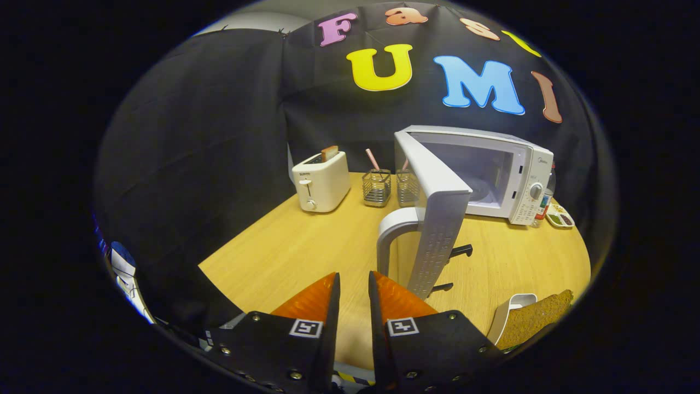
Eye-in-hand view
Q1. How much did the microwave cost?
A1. I can't tell what the microwave cost from this photo.

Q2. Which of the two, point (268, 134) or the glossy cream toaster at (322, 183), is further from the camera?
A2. Point (268, 134)

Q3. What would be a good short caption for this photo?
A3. Robot gripper facing a kitchen setup

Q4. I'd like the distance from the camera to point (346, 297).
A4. 272 millimetres

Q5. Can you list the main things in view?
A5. A toaster, a microwave, a wire basket, colorful letters on a black cloth, a wooden table and a gripper with orange fingers are in view.

